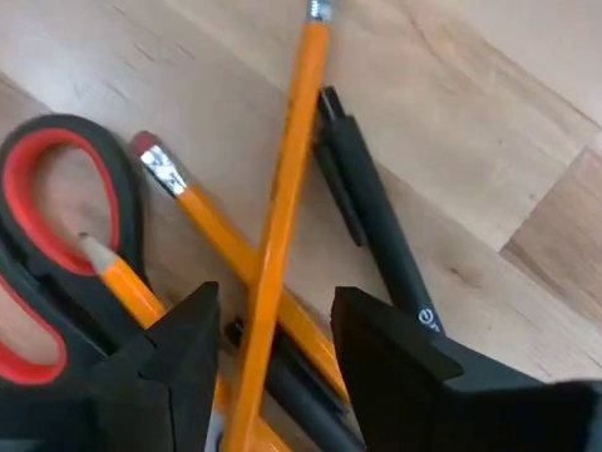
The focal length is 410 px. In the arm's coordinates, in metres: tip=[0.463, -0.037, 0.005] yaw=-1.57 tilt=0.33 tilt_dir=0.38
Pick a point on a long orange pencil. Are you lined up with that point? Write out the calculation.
Long orange pencil: at (281, 215)
Going straight down, the gripper lands at: (282, 296)
Gap right in the image: about 0.000 m
Gap up in the image: about 0.022 m
Image right, in the arm's axes = (cos(yaw), sin(yaw)) = (cos(-1.57), sin(-1.57)) = (0.001, -1.000)
Image up, in the arm's axes = (-sin(yaw), cos(yaw)) = (1.000, 0.001)
Move = gap right * image right + gap up * image up = 0.000 * (0.001, -1.000) + 0.022 * (1.000, 0.001) = (0.022, 0.000) m
New position = tip + move = (0.463, -0.037) + (0.022, 0.000) = (0.485, -0.037) m
Distance to move = sqrt(0.022^2 + 0.000^2) = 0.022 m
Lined up (within 0.02 m)? 0.022 >= 0.02, so no
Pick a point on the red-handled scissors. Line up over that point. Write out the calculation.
Red-handled scissors: at (9, 271)
Going straight down, the gripper lands at: (282, 296)
Gap right in the image: about -0.075 m
Gap up in the image: about 0.006 m
Image right, in the arm's axes = (cos(yaw), sin(yaw)) = (cos(-1.57), sin(-1.57)) = (0.001, -1.000)
Image up, in the arm's axes = (-sin(yaw), cos(yaw)) = (1.000, 0.001)
Move = gap right * image right + gap up * image up = -0.075 * (0.001, -1.000) + 0.006 * (1.000, 0.001) = (0.006, 0.075) m
New position = tip + move = (0.463, -0.037) + (0.006, 0.075) = (0.469, 0.038) m
Distance to move = sqrt(0.006^2 + 0.075^2) = 0.075 m
Lined up to begin with (within 0.02 m)? 0.075 >= 0.02, so no
